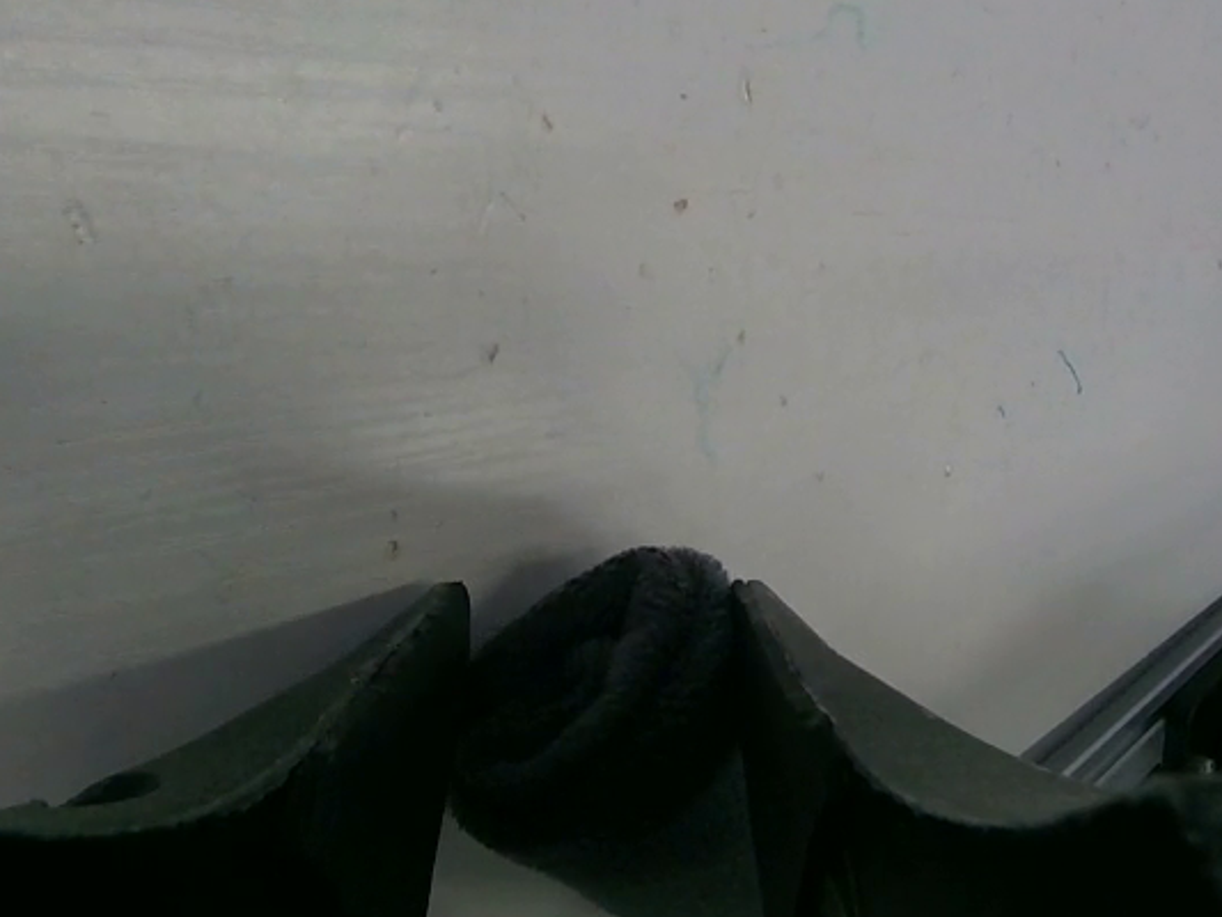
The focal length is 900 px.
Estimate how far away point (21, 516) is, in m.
0.110
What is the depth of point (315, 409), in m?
0.132
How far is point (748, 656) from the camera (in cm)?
12.2
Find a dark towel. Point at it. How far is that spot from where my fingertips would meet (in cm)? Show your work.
Where the fingertips would meet: at (600, 593), depth: about 14.8 cm
Dark towel: at (597, 776), depth: about 12.9 cm
Ahead = object depth - fingertip depth = 12.9 - 14.8 = -1.9 cm
Right of the fingertips: about 0.1 cm
Down from the fingertips: about 2.4 cm
Straight-line distance = sqrt(ahead^2 + right^2 + down^2) = sqrt((-1.9)^2 + 0.1^2 + 2.4^2) = 3.1 cm
